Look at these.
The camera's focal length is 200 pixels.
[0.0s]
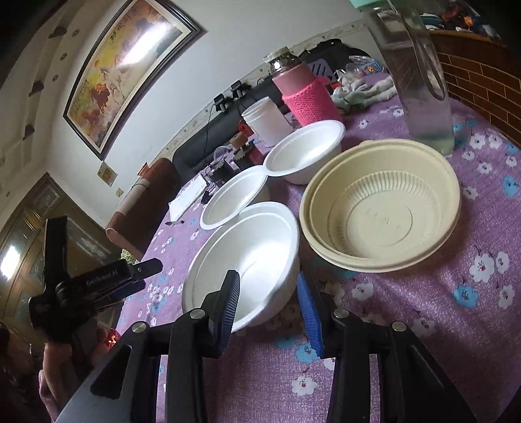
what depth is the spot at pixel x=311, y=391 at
11.0 cm

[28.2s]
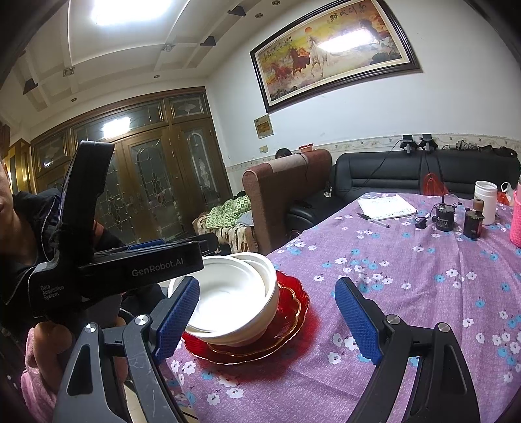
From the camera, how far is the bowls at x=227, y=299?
26.9 cm

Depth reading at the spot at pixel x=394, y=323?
6.8 cm

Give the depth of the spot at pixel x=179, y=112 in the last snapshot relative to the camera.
273.5 cm

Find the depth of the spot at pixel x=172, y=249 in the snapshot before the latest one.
44.3 cm

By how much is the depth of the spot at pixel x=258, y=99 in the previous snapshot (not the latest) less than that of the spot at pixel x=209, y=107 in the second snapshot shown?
184.4 cm

